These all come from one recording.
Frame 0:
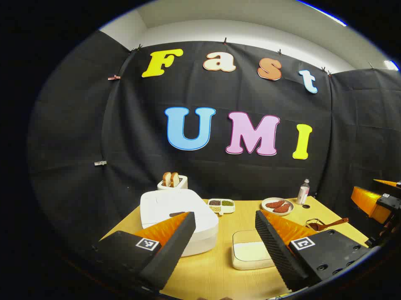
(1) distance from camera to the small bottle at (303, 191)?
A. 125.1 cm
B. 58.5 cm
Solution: B.
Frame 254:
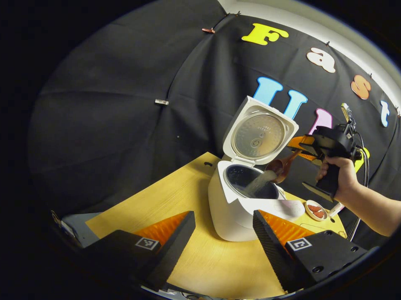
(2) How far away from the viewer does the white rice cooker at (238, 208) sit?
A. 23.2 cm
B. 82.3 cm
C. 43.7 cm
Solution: A.
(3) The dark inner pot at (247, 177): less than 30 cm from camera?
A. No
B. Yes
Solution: A.
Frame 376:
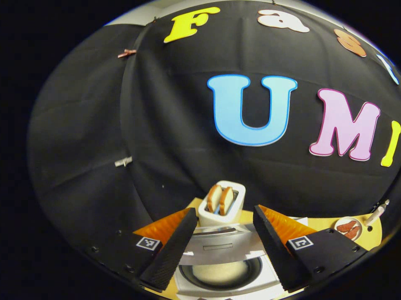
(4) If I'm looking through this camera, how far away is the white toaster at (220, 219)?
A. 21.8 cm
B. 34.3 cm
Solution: B.
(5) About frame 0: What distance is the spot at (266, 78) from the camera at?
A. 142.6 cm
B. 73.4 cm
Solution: B.
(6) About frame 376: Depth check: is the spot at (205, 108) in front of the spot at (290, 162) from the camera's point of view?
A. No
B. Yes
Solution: A.
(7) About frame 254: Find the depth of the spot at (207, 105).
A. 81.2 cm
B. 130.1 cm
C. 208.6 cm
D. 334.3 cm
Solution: A.
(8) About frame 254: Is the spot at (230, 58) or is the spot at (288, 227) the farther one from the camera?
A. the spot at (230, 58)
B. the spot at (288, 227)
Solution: A.
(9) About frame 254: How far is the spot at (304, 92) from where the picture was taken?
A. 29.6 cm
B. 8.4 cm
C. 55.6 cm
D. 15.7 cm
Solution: C.
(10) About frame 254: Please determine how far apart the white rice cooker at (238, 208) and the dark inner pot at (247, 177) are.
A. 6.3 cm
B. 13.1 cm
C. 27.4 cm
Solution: C.
